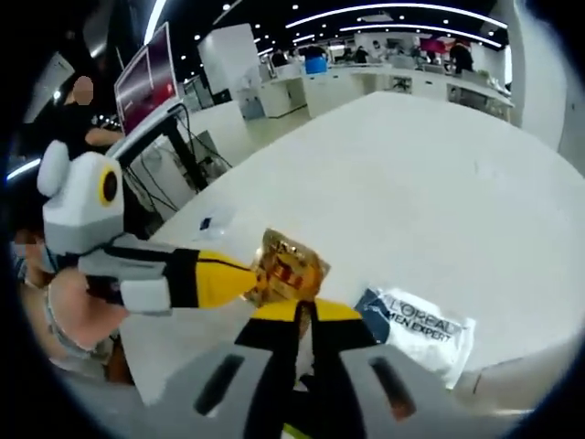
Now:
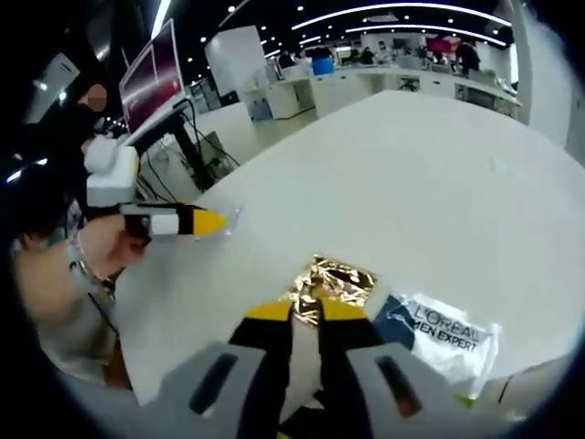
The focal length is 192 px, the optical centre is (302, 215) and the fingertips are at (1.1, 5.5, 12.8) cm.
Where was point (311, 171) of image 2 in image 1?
[299, 175]
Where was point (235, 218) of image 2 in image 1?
[228, 219]
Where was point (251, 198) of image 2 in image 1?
[244, 201]
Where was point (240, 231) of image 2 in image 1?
[235, 231]
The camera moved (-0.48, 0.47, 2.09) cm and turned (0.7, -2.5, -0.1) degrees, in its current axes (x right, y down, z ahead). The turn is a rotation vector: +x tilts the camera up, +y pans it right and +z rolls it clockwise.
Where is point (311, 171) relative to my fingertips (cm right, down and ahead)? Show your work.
Match in image 1: (299, 175)
Lens distortion: small
With the camera's turn undone = (299, 175) rotated by (-0.7, 2.5, 0.1) degrees = (307, 177)
Parallax in y = 177 - 171 = 6 px, too small to triangulate
Estimated depth: about 29.4 cm
Right of the camera = (x - centre x) * depth / focal length = (311 - 302) * 29.4 / 192 = 1.4 cm
Down from the camera = (y - centre y) * depth / focal length = (171 - 215) * 29.4 / 192 = -6.7 cm
From the fingertips = (right, down, depth) - fingertips = (1.4, -6.7, 29.4) - (1.1, 5.5, 12.8) = (0.3, -12.2, 16.6) cm
Between the fingers? no
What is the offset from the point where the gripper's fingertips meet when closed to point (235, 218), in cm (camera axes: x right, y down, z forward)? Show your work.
Match in image 1: (228, 219)
Lens distortion: small
With the camera's turn undone = (228, 219) rotated by (-0.7, 2.5, 0.1) degrees = (237, 221)
Parallax in y = 221 - 218 = 3 px, too small to triangulate
Estimated depth: about 25.9 cm
Right of the camera: about -9.4 cm
Down from the camera: about 0.4 cm
From the fingertips = (right, down, depth) - fingertips = (-9.4, 0.4, 25.9) - (1.1, 5.5, 12.8) = (-10.5, -5.1, 13.1) cm
Between the fingers? no
